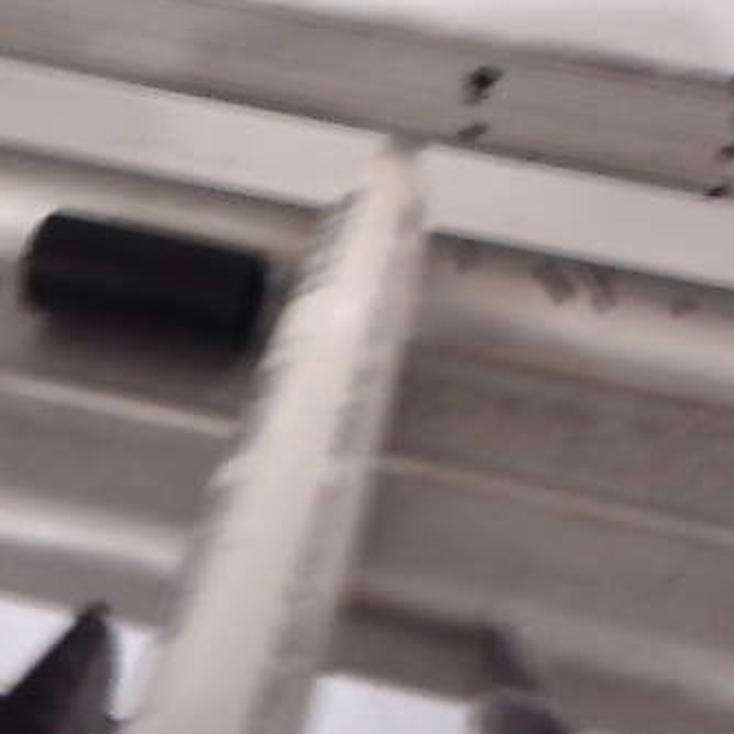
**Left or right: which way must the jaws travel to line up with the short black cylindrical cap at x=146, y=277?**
left

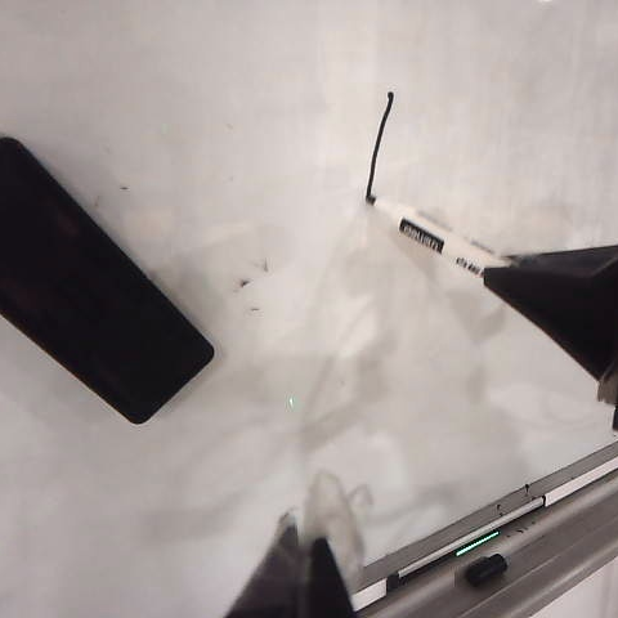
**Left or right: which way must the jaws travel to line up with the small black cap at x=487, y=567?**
right

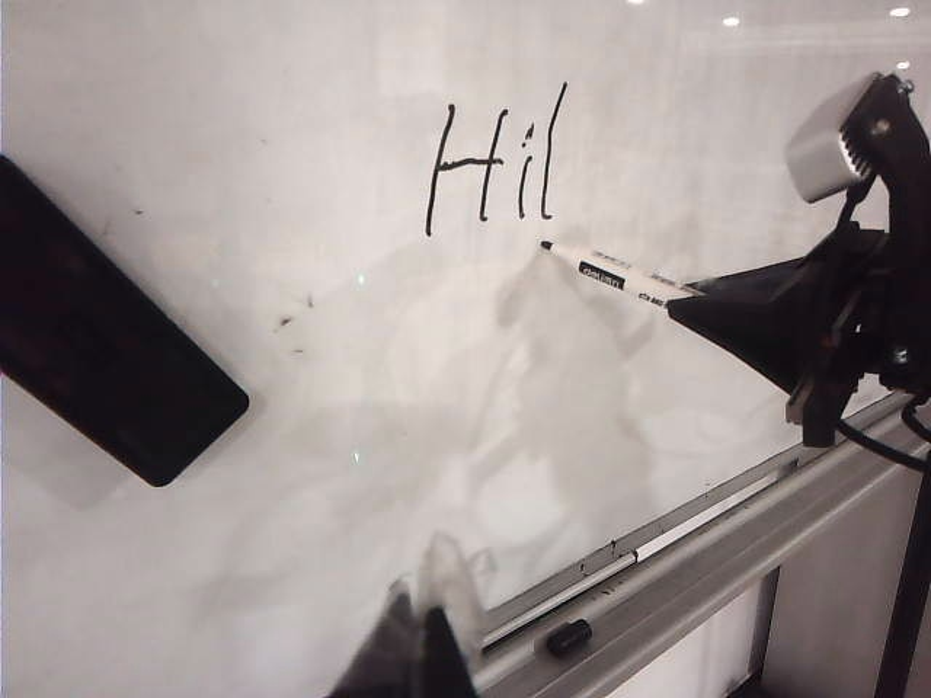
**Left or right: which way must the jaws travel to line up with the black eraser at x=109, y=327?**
left

